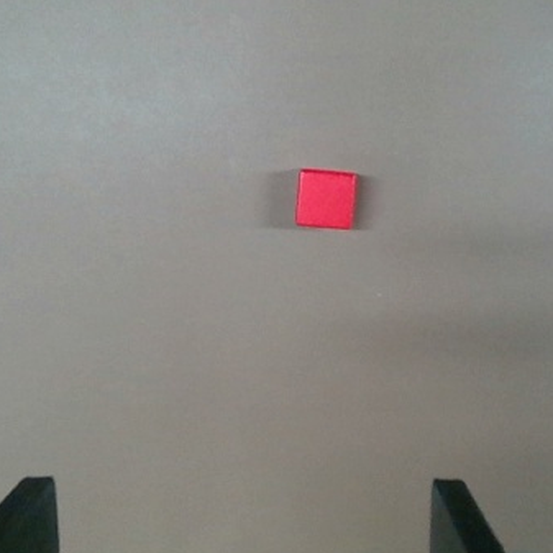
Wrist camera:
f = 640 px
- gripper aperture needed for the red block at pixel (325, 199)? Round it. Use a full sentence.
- The width of the red block at pixel (325, 199) is 5 cm.
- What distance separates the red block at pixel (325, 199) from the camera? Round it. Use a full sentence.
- The red block at pixel (325, 199) lies at roughly 57 cm from the camera.
